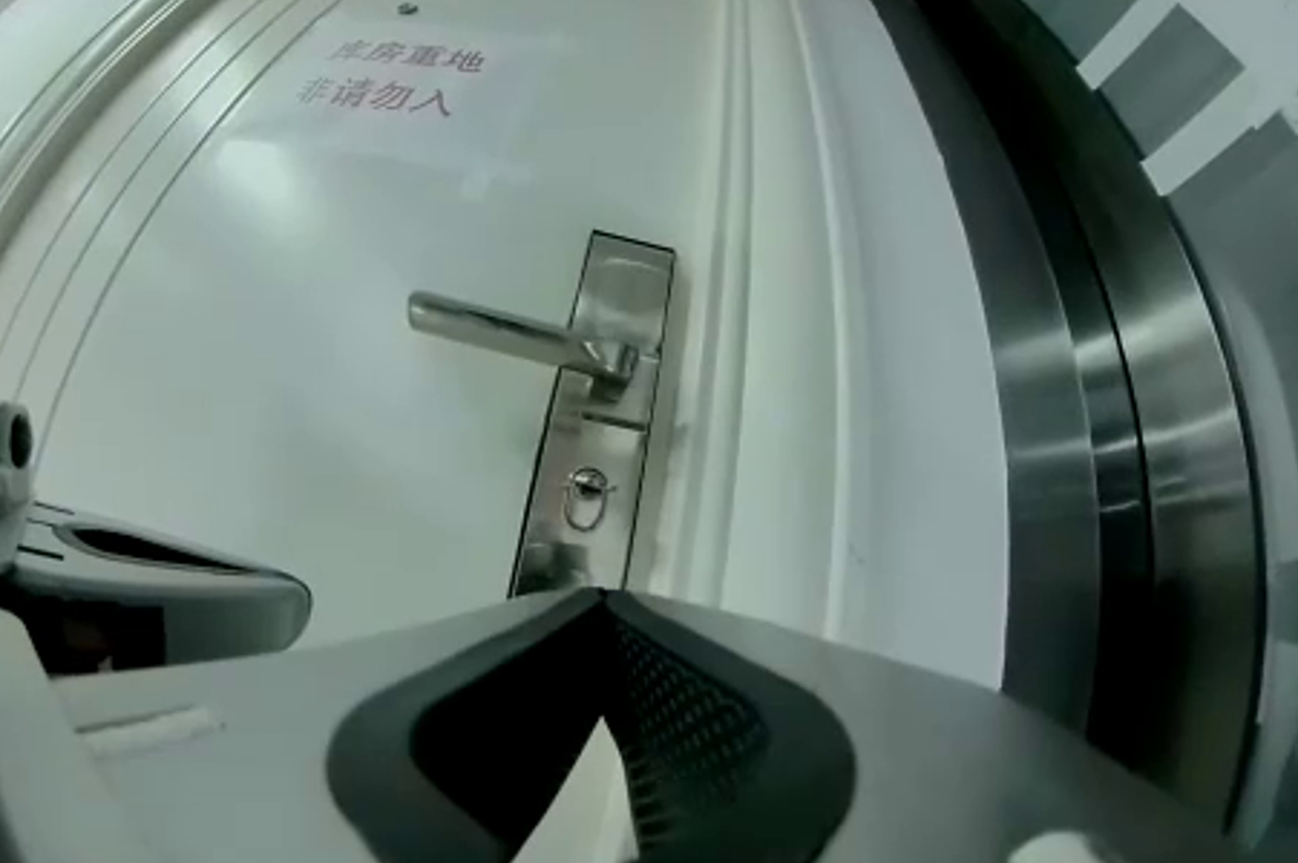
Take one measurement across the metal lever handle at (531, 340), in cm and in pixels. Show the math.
True size ≈ 12.4 cm
Endpoints: (409, 309), (632, 367)
Apparent size = sqrt((632 - 409)^2 + (367 - 309)^2) = 230 px
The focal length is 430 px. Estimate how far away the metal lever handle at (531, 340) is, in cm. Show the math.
Depth = focal length * true size / apparent size = 430 * 12.4 / 230 = 23.2 cm
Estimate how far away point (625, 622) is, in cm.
9.3
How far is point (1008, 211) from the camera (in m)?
0.331
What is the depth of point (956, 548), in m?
0.256
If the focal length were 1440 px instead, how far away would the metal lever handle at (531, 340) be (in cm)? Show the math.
Depth = focal length * true size / apparent size = 1440 * 12.4 / 230 = 77.6 cm
